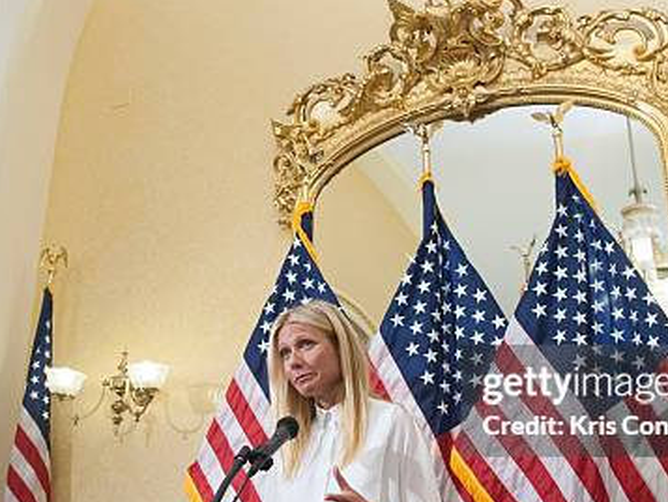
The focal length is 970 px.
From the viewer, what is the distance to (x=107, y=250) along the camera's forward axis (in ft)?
15.4

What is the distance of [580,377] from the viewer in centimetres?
329

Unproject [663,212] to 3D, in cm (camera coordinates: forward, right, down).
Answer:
(359, 122, -14)

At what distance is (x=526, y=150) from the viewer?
390 centimetres

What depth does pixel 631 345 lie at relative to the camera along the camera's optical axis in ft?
10.7

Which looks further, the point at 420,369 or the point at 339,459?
the point at 420,369

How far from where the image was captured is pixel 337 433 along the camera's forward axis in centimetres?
206

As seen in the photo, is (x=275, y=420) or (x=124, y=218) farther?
(x=124, y=218)

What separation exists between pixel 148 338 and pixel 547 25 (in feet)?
7.20

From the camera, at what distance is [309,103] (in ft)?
14.5

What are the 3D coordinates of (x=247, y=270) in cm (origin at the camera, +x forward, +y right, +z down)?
(428, -38, 9)

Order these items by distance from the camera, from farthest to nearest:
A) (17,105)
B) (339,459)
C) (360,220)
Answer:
1. (17,105)
2. (360,220)
3. (339,459)

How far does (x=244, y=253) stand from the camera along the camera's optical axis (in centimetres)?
432

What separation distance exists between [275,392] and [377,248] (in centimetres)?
179

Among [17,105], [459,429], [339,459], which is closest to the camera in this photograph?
[339,459]

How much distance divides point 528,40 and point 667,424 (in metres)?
1.80

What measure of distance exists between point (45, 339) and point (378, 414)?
8.87ft

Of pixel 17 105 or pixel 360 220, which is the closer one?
pixel 360 220

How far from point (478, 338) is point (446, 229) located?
1.57 feet

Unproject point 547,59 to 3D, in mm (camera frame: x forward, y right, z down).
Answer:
(4051, 888, -797)

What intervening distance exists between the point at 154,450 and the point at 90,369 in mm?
557

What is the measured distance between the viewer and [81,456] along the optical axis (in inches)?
169

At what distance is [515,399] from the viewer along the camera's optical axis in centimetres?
326
